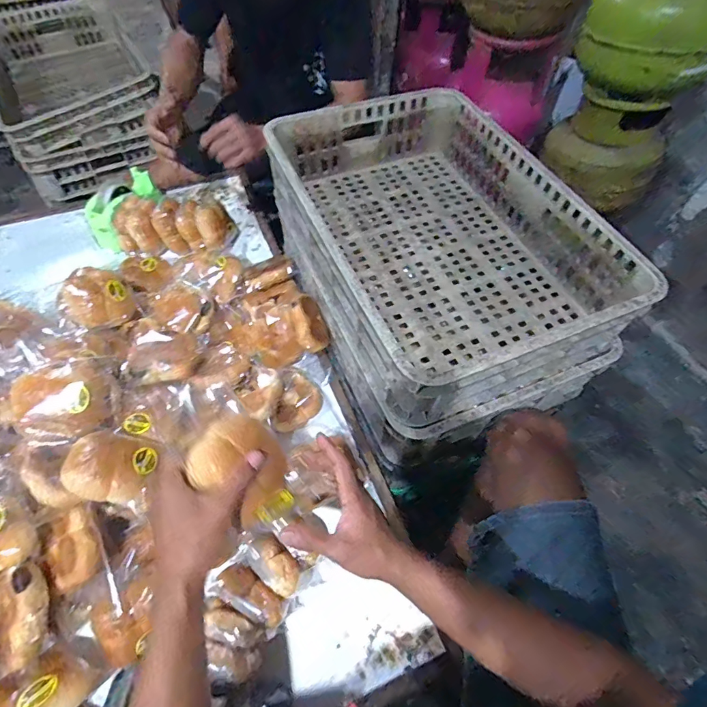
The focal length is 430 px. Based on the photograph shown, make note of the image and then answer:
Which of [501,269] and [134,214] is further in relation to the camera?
[134,214]

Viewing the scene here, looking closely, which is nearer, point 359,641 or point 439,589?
point 439,589

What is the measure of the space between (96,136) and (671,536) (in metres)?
1.689

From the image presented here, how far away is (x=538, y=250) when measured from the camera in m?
0.743

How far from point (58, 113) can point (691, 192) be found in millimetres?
1549

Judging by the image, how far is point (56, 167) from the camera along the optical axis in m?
1.152

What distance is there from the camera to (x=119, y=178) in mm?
1229

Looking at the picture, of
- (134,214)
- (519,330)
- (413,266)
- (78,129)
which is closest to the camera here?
(519,330)

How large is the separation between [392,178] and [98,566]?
84.0cm

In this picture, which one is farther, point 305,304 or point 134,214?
point 134,214

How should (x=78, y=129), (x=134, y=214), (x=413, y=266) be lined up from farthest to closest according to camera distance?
(x=78, y=129) → (x=134, y=214) → (x=413, y=266)

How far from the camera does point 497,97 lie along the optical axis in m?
1.054

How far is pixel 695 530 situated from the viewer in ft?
2.955

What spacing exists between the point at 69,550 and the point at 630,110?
3.824 ft

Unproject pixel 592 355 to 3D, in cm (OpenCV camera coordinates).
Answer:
(37.4, 0.3, 66.9)

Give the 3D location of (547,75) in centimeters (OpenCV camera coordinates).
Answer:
(48.6, -69.5, 106.8)

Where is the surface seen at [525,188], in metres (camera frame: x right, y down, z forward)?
(0.297, -0.285, 0.735)

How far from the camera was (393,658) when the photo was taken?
0.601 metres

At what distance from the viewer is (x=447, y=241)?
2.637ft

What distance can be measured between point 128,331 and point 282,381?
292 millimetres

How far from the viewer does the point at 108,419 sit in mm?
610

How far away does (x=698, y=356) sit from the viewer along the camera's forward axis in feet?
3.587

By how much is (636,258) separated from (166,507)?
677mm
